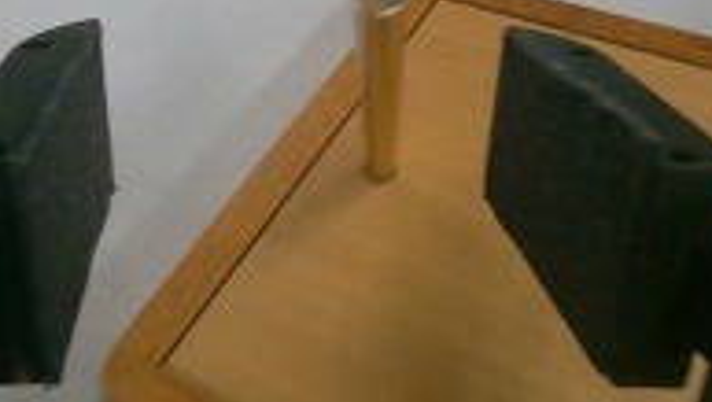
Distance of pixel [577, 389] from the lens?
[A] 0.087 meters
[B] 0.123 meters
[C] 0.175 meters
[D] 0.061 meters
B
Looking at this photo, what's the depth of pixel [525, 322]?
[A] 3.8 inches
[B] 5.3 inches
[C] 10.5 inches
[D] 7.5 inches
B
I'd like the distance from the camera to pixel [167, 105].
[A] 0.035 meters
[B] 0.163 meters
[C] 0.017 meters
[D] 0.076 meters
B
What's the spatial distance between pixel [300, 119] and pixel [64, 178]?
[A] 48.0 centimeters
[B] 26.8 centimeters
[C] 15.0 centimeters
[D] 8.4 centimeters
D
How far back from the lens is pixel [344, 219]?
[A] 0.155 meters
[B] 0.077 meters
A
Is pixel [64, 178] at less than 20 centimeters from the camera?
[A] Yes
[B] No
A
